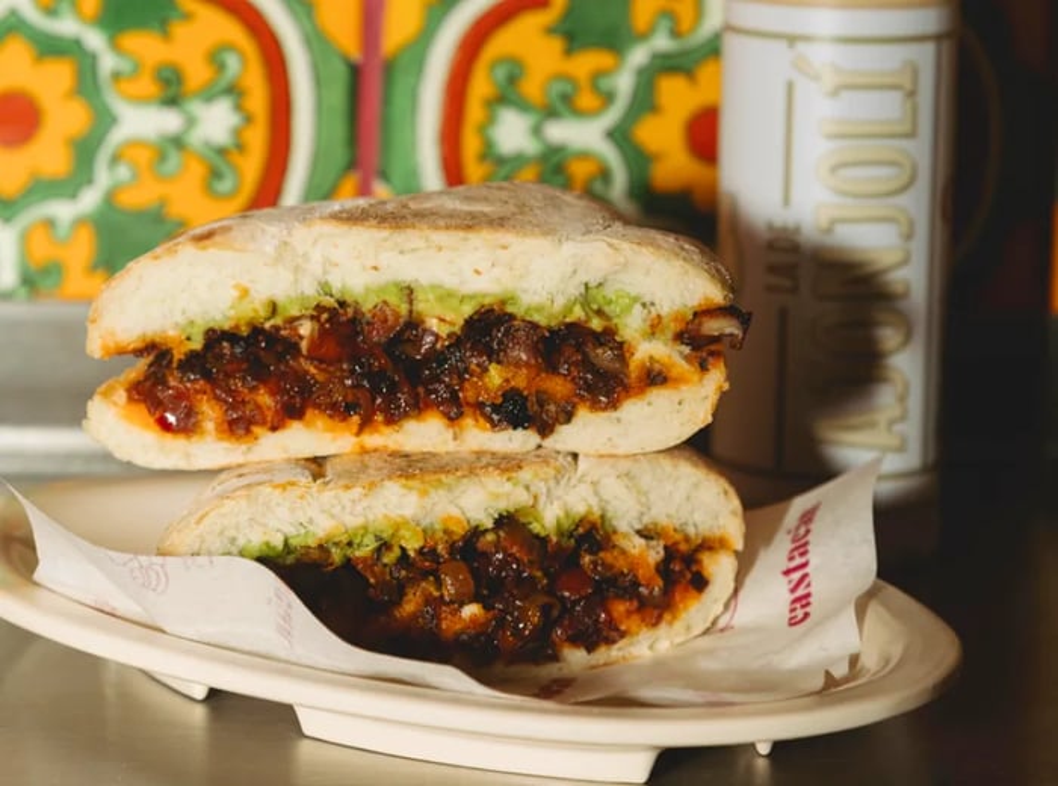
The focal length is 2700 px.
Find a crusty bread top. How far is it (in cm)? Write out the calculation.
Position in the image: (399, 251)
Endpoints: (105, 287), (703, 247)
Size in pixels = √((703 - 105)² + (287 - 247)²) = 599 px
Actual size ≈ 13.5 cm
Distance = focal length · actual size / size in pixels = 2700 · 13.5 / 599 = 60.9 cm
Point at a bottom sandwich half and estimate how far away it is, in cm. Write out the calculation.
Position in the image: (485, 552)
Endpoints: (163, 534), (735, 566)
Size in pixels = √((735 - 163)² + (566 - 534)²) = 573 px
Actual size ≈ 13.0 cm
Distance = focal length · actual size / size in pixels = 2700 · 13.0 / 573 = 61.3 cm
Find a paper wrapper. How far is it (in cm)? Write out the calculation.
Position in the image: (711, 667)
Endpoints: (34, 576), (856, 612)
Size in pixels = √((856 - 34)² + (612 - 576)²) = 823 px
Actual size ≈ 18.3 cm
Distance = focal length · actual size / size in pixels = 2700 · 18.3 / 823 = 60.0 cm
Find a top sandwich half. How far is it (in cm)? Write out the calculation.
Position in the image: (411, 333)
Endpoints: (89, 351), (742, 315)
Size in pixels = √((742 - 89)² + (351 - 315)²) = 654 px
Actual size ≈ 14.9 cm
Distance = focal length · actual size / size in pixels = 2700 · 14.9 / 654 = 61.5 cm
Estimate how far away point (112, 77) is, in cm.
78.0
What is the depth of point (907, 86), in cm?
68.6
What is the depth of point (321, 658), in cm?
56.6
